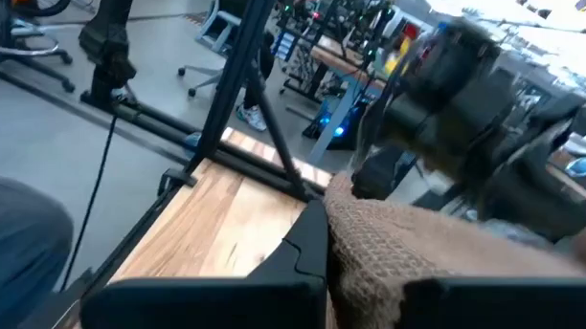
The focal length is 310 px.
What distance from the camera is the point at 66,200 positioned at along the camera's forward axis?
1263 millimetres

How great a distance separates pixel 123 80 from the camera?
64.8 cm

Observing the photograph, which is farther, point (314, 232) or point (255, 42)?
point (255, 42)

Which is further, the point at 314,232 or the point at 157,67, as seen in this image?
the point at 157,67

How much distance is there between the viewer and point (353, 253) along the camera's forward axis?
0.069 meters

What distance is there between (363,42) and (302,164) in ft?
6.350

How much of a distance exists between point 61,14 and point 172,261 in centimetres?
312.6

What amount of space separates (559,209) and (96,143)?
1.833m

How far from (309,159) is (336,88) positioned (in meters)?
0.618

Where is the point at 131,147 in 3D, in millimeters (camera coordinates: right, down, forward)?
(-880, -91, 1684)

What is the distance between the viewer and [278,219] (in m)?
0.627

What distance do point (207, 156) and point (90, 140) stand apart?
1259mm

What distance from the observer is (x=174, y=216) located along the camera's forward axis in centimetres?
51.4

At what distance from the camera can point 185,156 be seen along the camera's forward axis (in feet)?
2.215

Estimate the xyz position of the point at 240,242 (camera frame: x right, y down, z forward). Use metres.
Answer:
(-0.090, 0.134, 0.532)

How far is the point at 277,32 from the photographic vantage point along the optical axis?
7.116ft

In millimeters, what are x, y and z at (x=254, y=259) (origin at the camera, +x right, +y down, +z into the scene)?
(-64, 158, 515)

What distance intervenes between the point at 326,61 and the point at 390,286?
2.113 metres

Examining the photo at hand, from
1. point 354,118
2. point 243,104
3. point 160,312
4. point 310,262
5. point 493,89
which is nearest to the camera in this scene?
point 160,312

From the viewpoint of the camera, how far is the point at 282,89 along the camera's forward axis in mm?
3723

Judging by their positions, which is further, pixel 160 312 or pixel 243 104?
pixel 243 104

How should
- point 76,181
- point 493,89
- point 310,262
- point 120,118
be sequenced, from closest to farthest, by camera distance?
point 310,262, point 493,89, point 120,118, point 76,181

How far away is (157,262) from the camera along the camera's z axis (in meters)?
0.432
